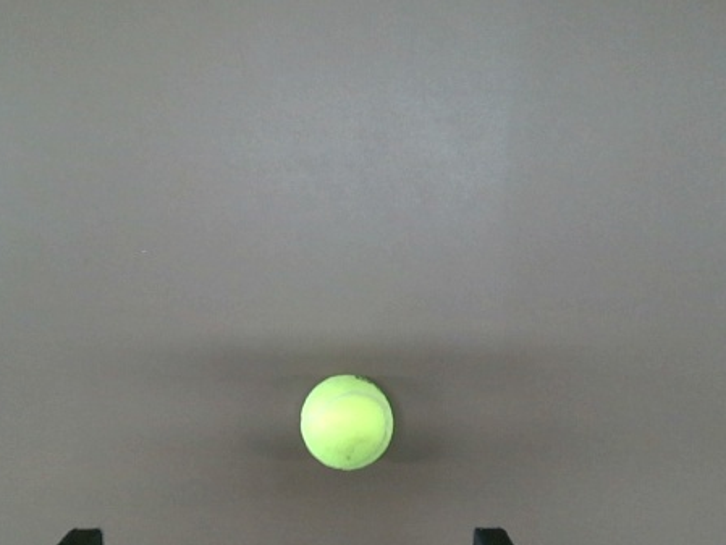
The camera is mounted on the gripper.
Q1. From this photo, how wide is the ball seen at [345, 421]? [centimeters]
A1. 7 centimeters

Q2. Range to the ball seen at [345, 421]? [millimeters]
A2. 426 millimeters

